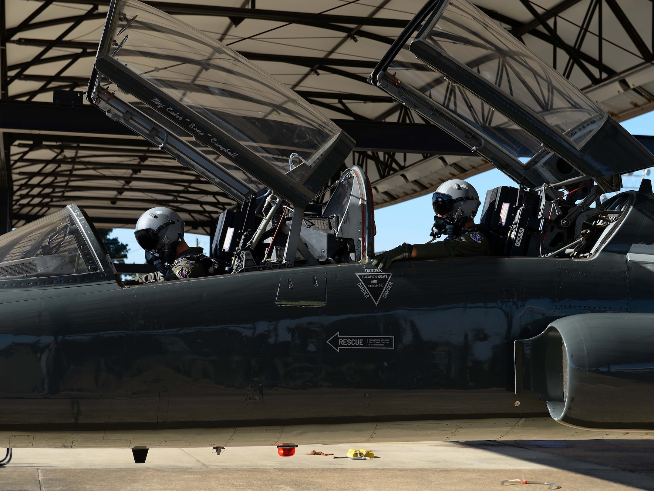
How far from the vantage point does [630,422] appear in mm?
3597

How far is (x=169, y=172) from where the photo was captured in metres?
22.4

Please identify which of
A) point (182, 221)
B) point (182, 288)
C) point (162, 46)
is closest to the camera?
point (182, 288)

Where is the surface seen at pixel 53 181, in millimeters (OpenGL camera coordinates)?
(-10678, 2479, -25395)

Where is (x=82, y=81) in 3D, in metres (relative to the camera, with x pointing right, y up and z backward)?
(-5.43, 3.63, -14.42)

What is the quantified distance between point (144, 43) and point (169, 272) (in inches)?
59.3

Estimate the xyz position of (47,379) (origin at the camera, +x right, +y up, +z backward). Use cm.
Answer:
(-140, -67, -324)

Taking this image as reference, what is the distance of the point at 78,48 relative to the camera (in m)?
12.3

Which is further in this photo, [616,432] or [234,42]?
[234,42]

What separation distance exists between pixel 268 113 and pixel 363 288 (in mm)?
1390

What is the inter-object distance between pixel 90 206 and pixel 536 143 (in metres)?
27.0

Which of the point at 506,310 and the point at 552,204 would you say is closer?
the point at 506,310

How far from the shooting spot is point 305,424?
3660 millimetres

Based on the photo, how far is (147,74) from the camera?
4.03 metres

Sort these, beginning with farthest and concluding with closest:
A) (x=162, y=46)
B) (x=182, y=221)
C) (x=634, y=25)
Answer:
(x=634, y=25), (x=182, y=221), (x=162, y=46)

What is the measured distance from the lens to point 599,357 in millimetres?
3516

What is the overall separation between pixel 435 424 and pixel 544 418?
70 centimetres

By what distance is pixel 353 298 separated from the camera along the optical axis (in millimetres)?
3700

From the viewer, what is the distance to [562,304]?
4.00 metres

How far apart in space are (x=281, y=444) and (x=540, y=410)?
157 cm

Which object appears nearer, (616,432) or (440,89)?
(616,432)

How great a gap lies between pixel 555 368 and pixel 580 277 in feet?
2.19

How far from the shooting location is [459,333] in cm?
380
